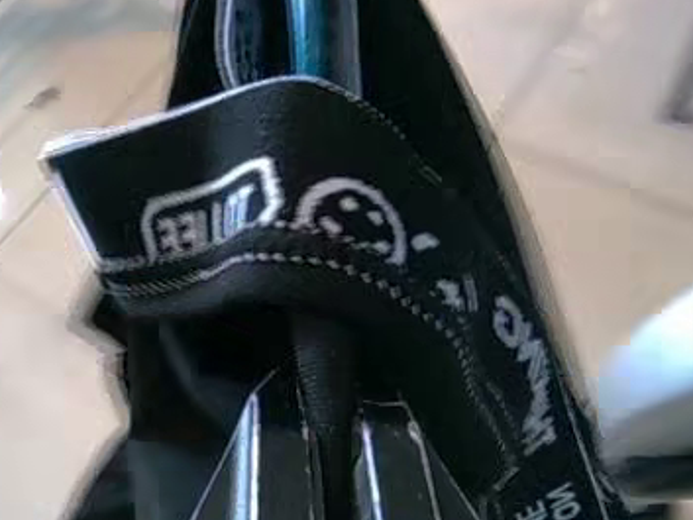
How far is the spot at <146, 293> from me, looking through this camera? 109mm
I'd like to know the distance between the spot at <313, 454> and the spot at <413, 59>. 73mm
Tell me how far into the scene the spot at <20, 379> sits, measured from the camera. 996mm
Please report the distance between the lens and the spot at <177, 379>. 116mm
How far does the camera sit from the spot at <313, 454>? 79mm
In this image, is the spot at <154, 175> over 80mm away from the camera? yep
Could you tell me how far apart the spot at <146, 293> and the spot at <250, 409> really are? 33mm
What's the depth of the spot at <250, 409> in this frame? 83mm
